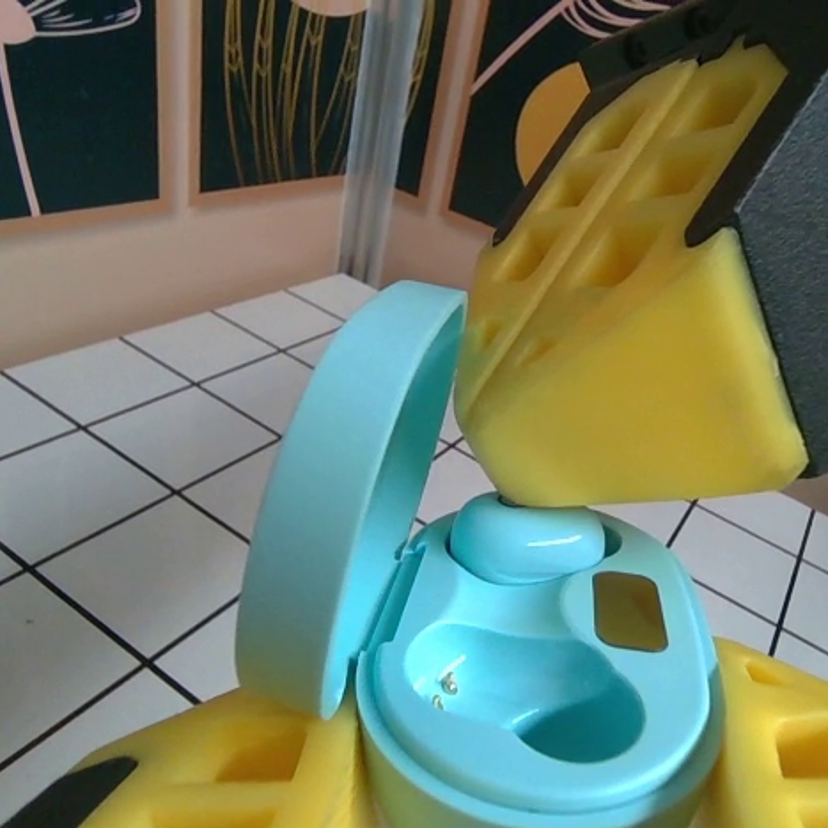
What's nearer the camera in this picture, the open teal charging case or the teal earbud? The open teal charging case
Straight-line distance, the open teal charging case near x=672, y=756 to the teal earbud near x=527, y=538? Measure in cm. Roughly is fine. 3 cm
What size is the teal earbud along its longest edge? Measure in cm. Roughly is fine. 2 cm
